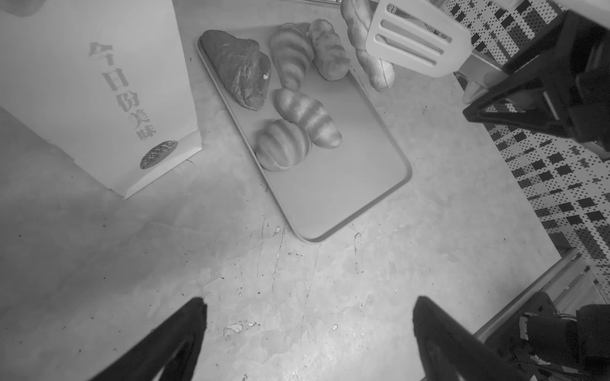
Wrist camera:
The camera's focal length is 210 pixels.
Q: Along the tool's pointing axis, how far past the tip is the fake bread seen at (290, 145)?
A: roughly 23.3 centimetres
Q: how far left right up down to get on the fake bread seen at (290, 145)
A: 2.3 centimetres left, 0.3 centimetres up
